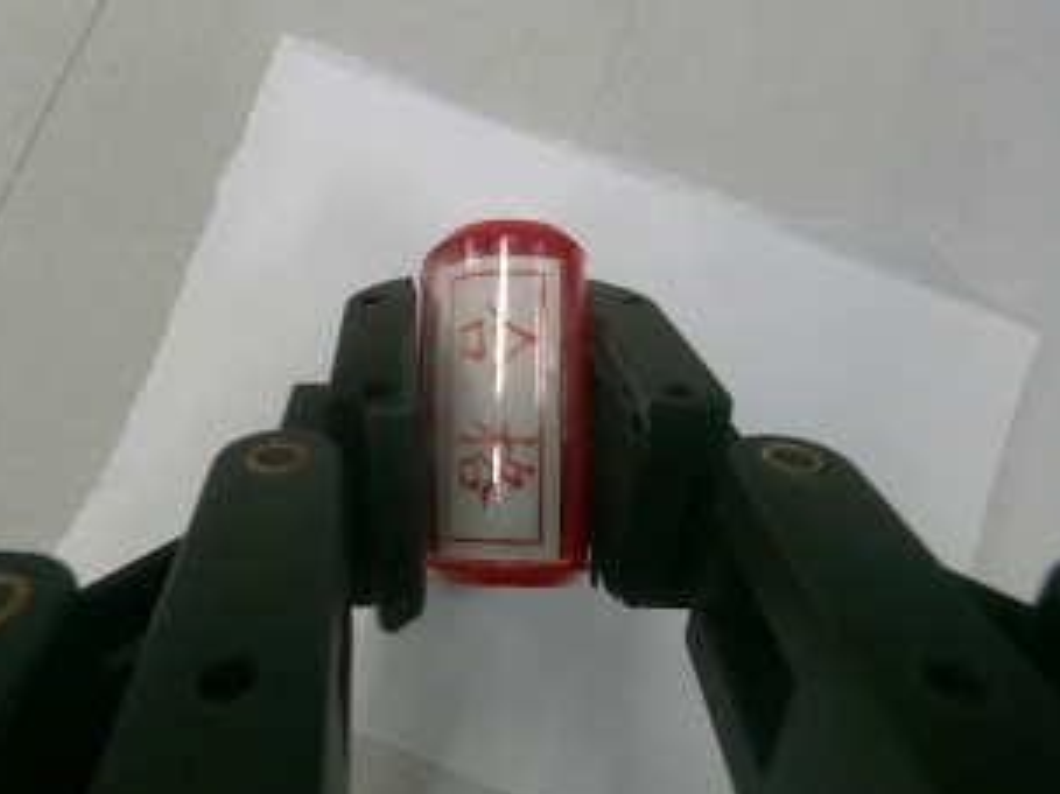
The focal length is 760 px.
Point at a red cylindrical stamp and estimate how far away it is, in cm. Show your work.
Position in the image: (505, 376)
Edge pixels: (503, 222), (503, 585)
Size in the image = 585 - 222 = 363 px
Actual size ≈ 4.9 cm
Distance = focal length × actual size / size in the image = 760 × 4.9 / 363 = 10.3 cm
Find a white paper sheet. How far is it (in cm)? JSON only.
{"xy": [530, 690], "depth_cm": 12.6}
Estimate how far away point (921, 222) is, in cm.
13.9
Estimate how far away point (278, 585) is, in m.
0.062
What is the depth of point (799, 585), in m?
0.063
